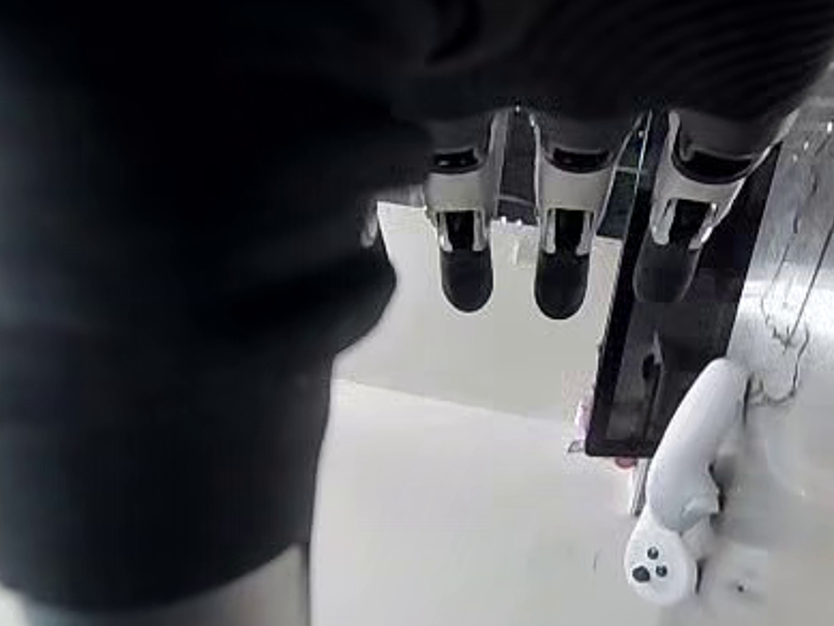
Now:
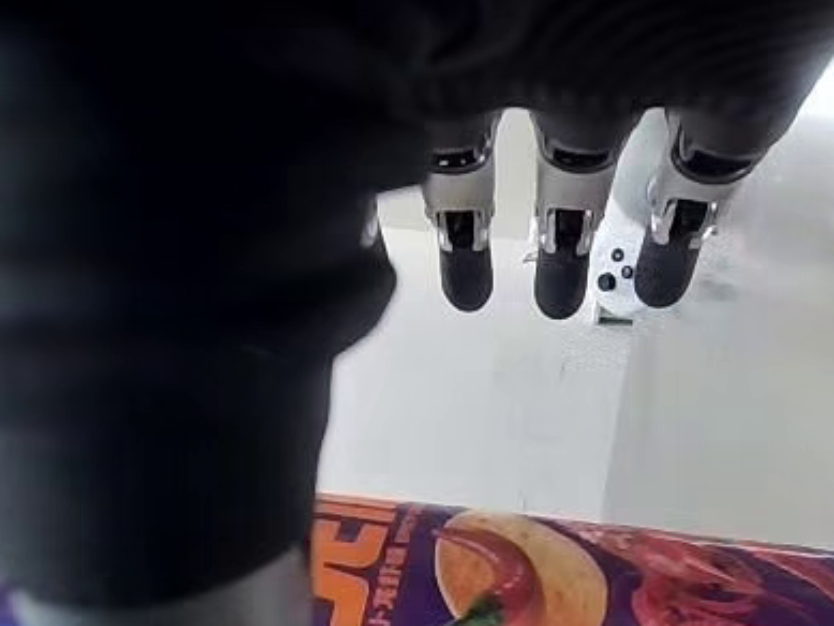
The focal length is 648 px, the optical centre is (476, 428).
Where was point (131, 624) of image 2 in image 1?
on the gripper
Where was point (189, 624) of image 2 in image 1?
on the gripper
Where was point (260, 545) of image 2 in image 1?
on the gripper
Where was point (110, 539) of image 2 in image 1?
on the gripper
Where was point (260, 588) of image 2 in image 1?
on the gripper
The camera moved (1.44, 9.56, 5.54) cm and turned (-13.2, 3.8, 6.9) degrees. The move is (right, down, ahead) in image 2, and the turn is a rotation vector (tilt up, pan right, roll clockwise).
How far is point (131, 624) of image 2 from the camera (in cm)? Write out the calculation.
Same point in image 1: it moves with the camera, so can't triangulate
Depth by eye ≈ 6.5 cm
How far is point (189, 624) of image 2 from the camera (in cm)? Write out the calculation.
Same point in image 1: it moves with the camera, so can't triangulate
Depth by eye ≈ 6.6 cm
